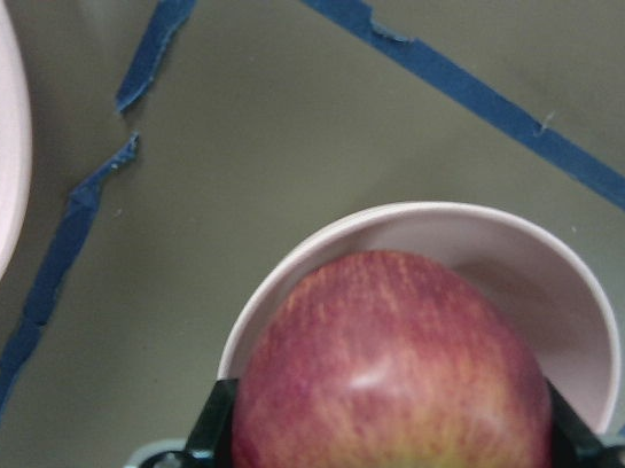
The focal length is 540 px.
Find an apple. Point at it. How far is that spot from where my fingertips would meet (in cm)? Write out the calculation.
Where the fingertips would meet: pixel (379, 403), depth ≈ 15.9 cm
Apple: pixel (391, 424), depth ≈ 10.9 cm
Forward = object depth − fingertip depth = 10.9 − 15.9 = -5.0 cm
Right of the fingertips ≈ -0.1 cm
Down from the fingertips ≈ -0.8 cm
Straight-line distance = √(forward² + right² + down²) = √((-5.0)² + (-0.1)² + (-0.8)²) = 5.1 cm
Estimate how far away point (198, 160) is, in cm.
18.2
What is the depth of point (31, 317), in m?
0.195
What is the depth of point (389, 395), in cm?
11.1
